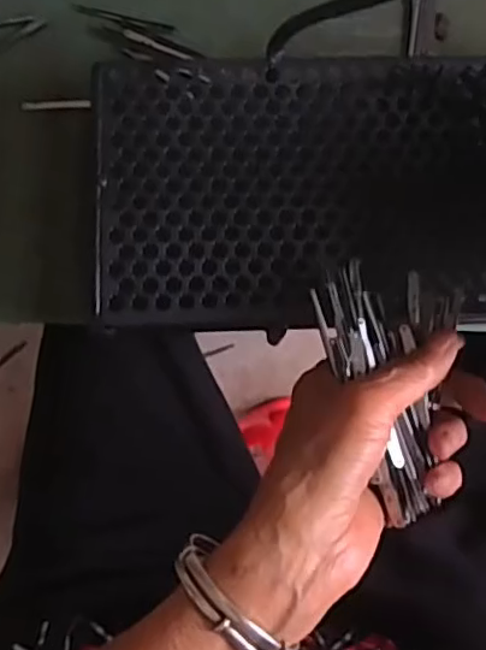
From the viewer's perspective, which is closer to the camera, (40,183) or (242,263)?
(242,263)

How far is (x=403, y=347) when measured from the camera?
1.072 ft

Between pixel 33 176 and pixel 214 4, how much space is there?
0.525ft

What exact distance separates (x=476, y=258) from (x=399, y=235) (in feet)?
0.138

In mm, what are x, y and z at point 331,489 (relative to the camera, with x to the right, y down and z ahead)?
(35, 64, 273)

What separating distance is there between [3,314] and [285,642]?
249mm

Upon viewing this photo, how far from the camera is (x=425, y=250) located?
14.10 inches

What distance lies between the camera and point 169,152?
360 millimetres

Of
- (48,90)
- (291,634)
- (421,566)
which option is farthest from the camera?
(421,566)

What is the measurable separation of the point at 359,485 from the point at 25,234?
256 millimetres

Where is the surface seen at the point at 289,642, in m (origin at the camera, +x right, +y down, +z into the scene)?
(0.018, 0.124, 0.275)

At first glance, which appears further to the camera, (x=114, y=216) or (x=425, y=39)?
(x=425, y=39)

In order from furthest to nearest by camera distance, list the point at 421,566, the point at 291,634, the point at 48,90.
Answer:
the point at 421,566, the point at 48,90, the point at 291,634

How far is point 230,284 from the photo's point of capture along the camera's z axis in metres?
0.349

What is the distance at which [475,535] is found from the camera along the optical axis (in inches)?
18.91

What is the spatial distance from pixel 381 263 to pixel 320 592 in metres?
0.165

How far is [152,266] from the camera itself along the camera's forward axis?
0.350 m

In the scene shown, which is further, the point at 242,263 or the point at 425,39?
the point at 425,39

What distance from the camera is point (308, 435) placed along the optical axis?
28.7 cm

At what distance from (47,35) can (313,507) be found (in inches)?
12.92

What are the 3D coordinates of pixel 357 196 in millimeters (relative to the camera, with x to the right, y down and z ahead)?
(60, -67, 356)

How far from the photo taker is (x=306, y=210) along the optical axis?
0.355 m

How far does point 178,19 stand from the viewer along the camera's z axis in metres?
0.428
